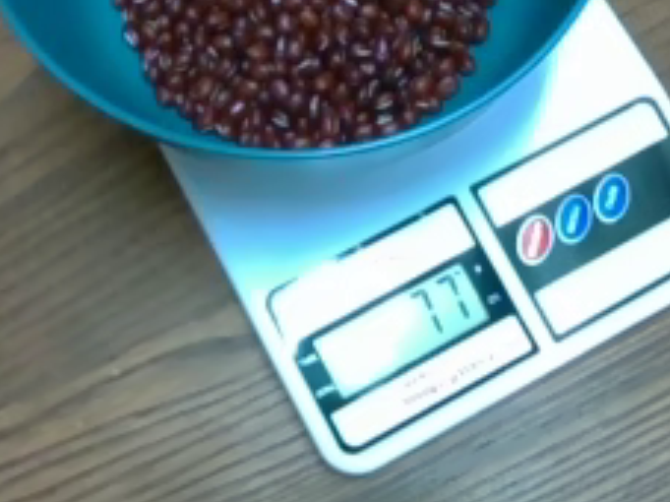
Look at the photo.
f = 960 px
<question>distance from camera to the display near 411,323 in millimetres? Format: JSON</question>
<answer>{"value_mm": 297}</answer>
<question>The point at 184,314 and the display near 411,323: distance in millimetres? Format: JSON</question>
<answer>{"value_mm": 76}</answer>
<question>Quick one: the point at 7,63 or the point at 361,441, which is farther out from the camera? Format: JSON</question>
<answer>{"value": "point at 7,63"}</answer>
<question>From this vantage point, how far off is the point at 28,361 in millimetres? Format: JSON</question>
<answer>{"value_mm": 318}</answer>
